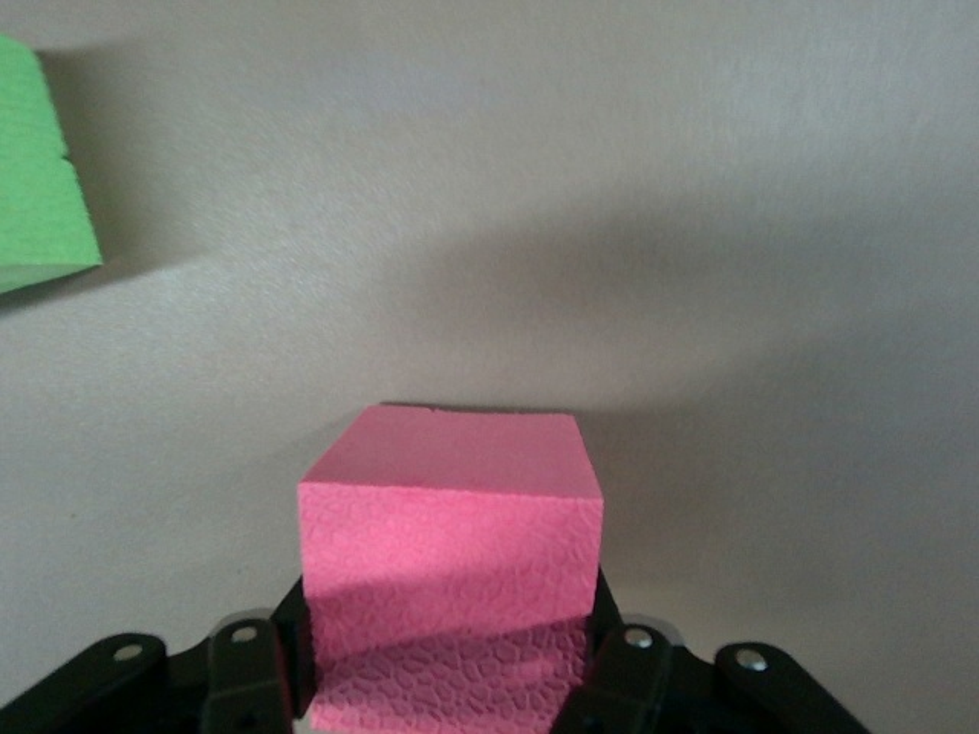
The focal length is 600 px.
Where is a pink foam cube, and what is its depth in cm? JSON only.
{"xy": [450, 526], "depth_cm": 11.7}
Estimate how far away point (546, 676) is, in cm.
12.3
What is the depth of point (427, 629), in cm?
12.1
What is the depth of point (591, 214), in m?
0.168
